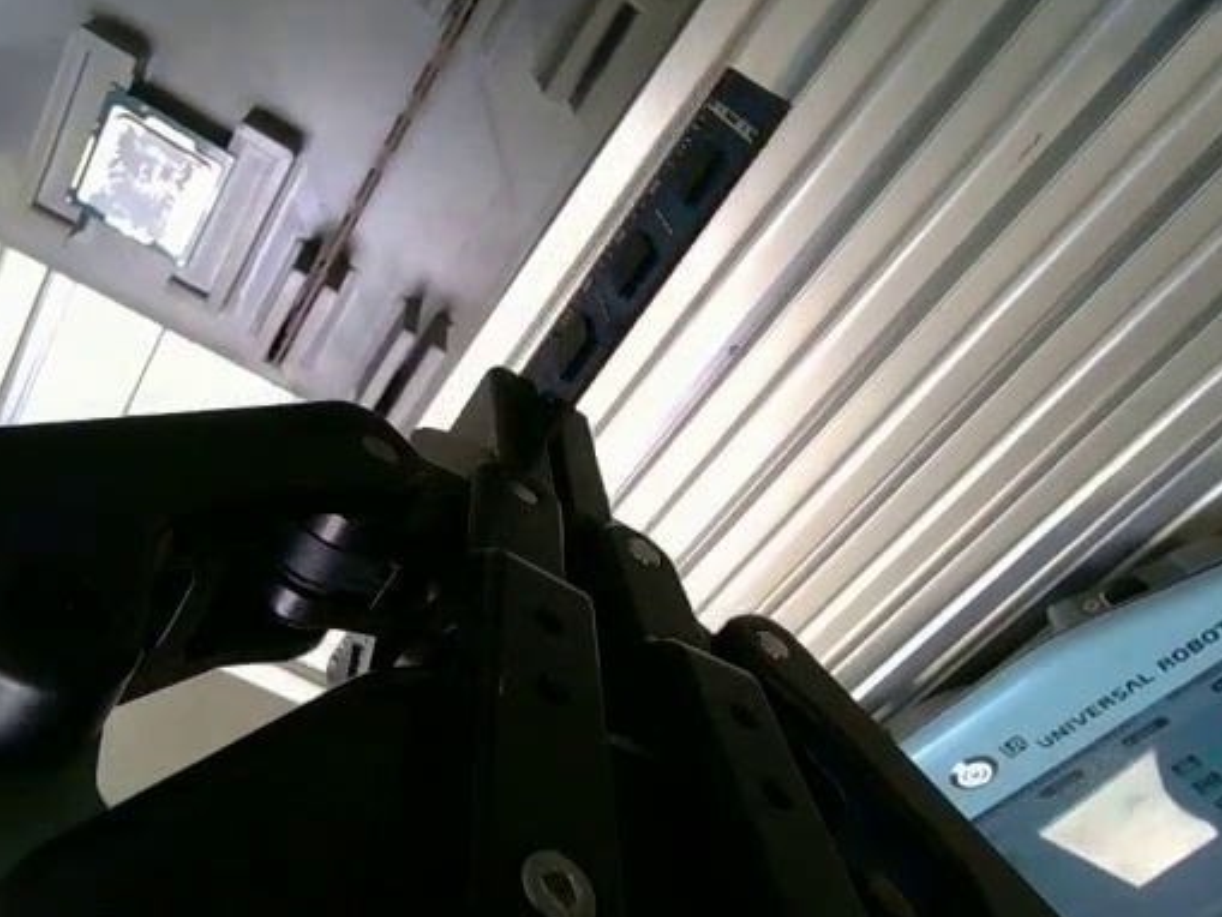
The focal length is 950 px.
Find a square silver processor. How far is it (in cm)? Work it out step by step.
Position in the image: (152, 176)
Endpoints: (88, 146), (212, 213)
Apparent span = sqrt((212 - 88)^2 + (213 - 146)^2) = 141 px
Physical span ≈ 3.8 cm
Distance from the camera = focal length * physical span / apparent span = 950 * 3.8 / 141 = 25.6 cm
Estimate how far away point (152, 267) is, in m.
0.289
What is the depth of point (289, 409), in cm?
10.9
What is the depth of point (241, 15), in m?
0.255
